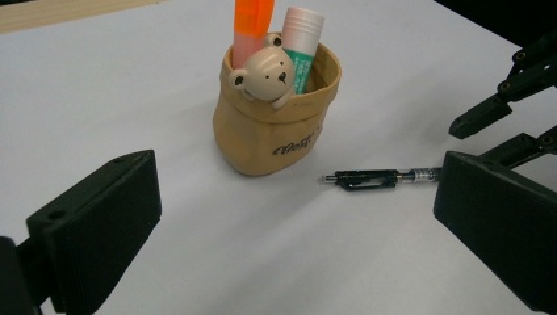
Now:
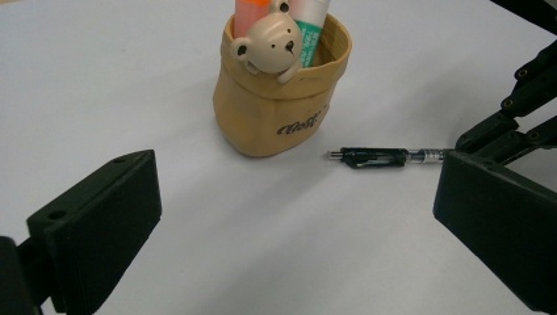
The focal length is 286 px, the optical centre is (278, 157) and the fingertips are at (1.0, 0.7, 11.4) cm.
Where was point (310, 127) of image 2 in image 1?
[304, 148]
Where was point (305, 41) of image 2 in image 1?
[298, 69]
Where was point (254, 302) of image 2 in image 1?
out of view
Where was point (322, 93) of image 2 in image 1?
[314, 117]
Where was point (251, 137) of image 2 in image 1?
[248, 157]
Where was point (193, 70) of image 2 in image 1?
[194, 93]
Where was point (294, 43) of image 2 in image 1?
[287, 74]
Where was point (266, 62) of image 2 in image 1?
[260, 90]
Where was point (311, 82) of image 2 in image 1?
[304, 107]
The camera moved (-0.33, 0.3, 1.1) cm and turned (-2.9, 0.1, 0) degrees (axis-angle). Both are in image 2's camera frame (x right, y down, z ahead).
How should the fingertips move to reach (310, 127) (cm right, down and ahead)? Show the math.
Same point in image 1: (304, 148)
Lens distortion: small
Without the rotation = (304, 148) rotated by (2.9, -0.1, 0) degrees = (304, 133)
Shift in x = 304 - 310 = -6 px, too small to triangulate
Depth by eye ≈ 20.2 cm
Right of the camera = (x - centre x) × depth / focal length = (310 - 278) × 20.2 / 286 = 2.3 cm
Down from the camera = (y - centre y) × depth / focal length = (127 - 157) × 20.2 / 286 = -2.1 cm
Offset = (right, down, depth) - fingertips = (2.3, -2.1, 20.2) - (1.0, 0.7, 11.4) = (1.3, -2.8, 8.8) cm
Between the fingers? no
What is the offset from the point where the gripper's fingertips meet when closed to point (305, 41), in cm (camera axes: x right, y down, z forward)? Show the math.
Same point in image 1: (298, 69)
Lens distortion: small
Without the rotation = (298, 69) rotated by (2.9, -0.1, 0) degrees = (298, 53)
Shift in y = 53 - 41 = 12 px
Pixels from centre = 53 - 157 = -104 px
Depth = (focal length × move down - pixels from centre × move ahead) / shift = (286 × 0.3 - (-104) × 1.1) / 12 = (85.8 - (-114.4)) / 12 = 200.2 / 12 = 16.7 cm
Right of the camera = (x - centre x) × depth / focal length = (305 - 278) × 16.7 / 286 = 1.6 cm
Down from the camera = (y - centre y) × depth / focal length = (41 - 157) × 16.7 / 286 = -6.8 cm
Offset = (right, down, depth) - fingertips = (1.6, -6.8, 16.7) - (1.0, 0.7, 11.4) = (0.6, -7.5, 5.3) cm
Between the fingers? no
